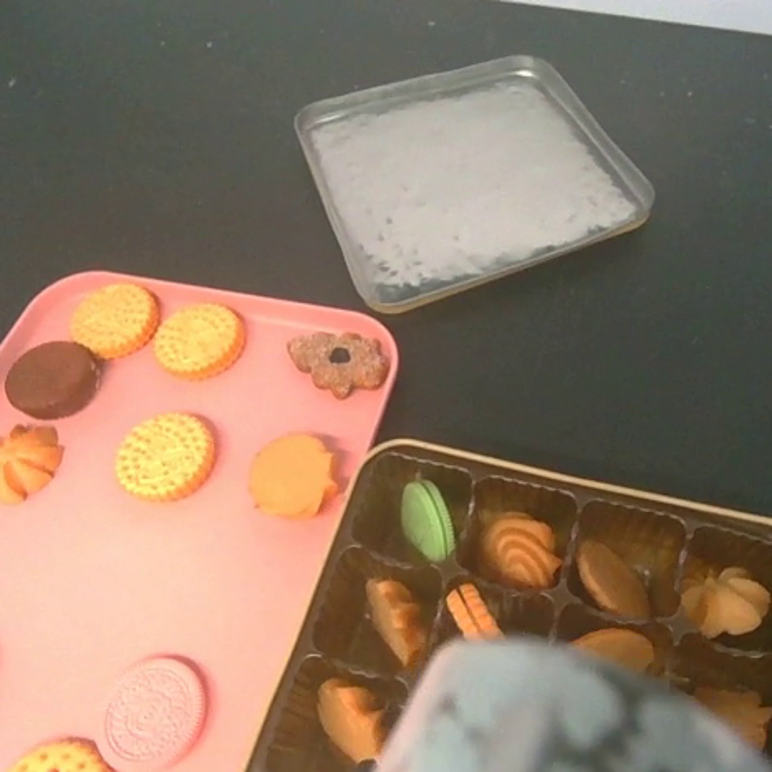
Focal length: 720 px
Q: What would you say the width of the golden dotted round at (199, 343) is? Use inches. Number only.
A: 1.9
Q: What is the depth value of the golden dotted round at (199, 343)? Use inches. Number only.
A: 15.1
Q: depth of the pink cookie at (154, 713)
Use inches. Number only.
A: 11.4
Q: Compute the depth of the pink tray at (101, 579) in camera coordinates. Use inches. Number only.
A: 12.9
